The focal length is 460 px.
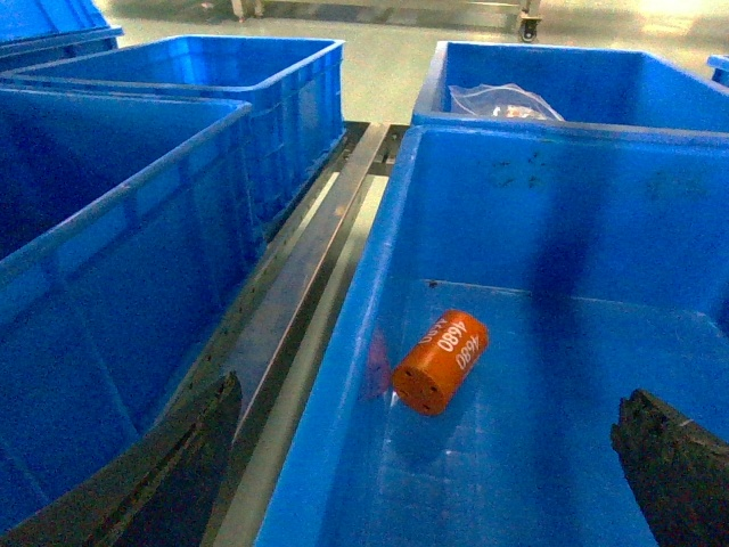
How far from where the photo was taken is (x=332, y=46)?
73.5cm

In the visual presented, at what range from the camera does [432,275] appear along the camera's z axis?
456mm

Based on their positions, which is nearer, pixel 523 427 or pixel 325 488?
pixel 325 488

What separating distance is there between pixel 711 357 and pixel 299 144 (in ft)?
1.722

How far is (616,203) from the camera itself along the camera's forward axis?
0.390 metres

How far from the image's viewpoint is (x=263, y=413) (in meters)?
0.333

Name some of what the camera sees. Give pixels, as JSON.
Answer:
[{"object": "clear plastic bag", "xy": [501, 103]}]

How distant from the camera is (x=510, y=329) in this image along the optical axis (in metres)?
0.410

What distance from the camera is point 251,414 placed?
31.6 centimetres

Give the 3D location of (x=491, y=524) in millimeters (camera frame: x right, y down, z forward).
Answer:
(72, 146, 274)

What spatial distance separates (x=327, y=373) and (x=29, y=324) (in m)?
0.155

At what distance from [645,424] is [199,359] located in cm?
35.1

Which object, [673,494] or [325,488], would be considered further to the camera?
[325,488]

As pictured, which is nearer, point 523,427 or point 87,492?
point 87,492

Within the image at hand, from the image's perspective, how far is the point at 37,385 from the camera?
0.723 feet

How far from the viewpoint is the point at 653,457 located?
85 millimetres

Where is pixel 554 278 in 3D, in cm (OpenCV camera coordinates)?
(17.5, -0.4, 43.9)

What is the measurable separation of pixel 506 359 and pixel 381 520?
170 mm
